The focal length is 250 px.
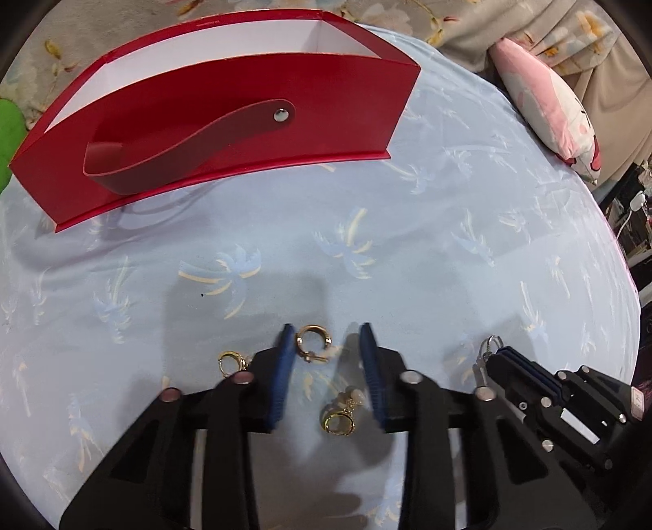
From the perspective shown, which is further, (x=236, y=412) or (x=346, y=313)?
(x=346, y=313)

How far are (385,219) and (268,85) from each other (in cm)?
11.9

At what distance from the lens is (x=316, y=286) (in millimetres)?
143

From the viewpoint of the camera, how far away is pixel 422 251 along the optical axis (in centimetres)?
16.5

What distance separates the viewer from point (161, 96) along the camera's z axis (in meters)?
0.096

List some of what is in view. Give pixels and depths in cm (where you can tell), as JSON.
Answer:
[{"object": "pink pillow", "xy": [546, 106]}, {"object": "ring", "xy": [486, 347]}, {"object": "pale bead", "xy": [356, 396], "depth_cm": 11.8}, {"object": "gold hoop earring", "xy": [313, 341]}, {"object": "open red box", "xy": [227, 110], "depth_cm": 12.5}]

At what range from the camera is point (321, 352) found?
127 millimetres

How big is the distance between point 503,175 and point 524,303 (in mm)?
171

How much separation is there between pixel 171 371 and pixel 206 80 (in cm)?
16.2

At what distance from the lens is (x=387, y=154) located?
20.7 centimetres

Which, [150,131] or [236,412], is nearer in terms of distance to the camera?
[236,412]

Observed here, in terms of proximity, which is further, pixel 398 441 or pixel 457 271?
pixel 457 271

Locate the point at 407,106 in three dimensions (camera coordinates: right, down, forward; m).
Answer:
(0.106, -0.207, 0.268)

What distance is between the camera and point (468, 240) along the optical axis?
0.581 feet

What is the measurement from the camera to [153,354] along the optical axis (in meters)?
0.111

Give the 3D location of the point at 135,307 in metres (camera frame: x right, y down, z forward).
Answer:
(-0.117, 0.026, 0.119)

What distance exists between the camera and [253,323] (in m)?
0.129

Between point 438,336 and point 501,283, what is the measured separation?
0.081 metres
